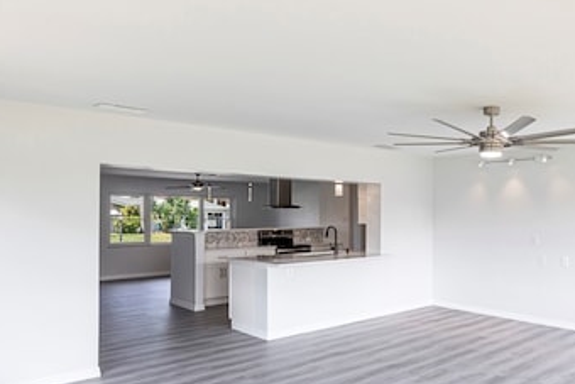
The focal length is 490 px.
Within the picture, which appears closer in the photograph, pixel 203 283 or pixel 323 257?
pixel 323 257

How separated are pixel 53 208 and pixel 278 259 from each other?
2948 mm

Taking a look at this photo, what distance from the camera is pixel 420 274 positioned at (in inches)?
297

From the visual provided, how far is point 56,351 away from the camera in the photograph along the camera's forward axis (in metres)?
4.73

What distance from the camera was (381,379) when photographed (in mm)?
4344

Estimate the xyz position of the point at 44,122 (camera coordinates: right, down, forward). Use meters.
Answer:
(-2.05, -0.59, 4.74)

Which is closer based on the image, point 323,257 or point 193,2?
point 193,2

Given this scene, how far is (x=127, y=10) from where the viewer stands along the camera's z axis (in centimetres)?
249

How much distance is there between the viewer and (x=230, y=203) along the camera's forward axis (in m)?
13.4

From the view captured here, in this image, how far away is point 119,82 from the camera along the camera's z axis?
3.80 m

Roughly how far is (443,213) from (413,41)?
213 inches

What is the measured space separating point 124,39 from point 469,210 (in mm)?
5698

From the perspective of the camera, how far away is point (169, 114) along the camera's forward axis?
4887 mm

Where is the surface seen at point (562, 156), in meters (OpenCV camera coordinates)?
(3.61, -0.47, 5.96)

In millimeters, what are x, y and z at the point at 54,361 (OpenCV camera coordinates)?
(-1996, 1507, 4718)

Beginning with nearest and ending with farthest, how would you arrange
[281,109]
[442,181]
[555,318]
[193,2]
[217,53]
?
[193,2] → [217,53] → [281,109] → [555,318] → [442,181]

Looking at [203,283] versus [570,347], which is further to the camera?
[203,283]

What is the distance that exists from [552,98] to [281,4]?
2547 mm

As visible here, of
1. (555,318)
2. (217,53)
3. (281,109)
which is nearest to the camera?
(217,53)

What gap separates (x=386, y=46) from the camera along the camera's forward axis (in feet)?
8.93

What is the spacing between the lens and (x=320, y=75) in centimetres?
337

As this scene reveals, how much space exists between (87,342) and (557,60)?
456cm

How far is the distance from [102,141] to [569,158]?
17.7ft
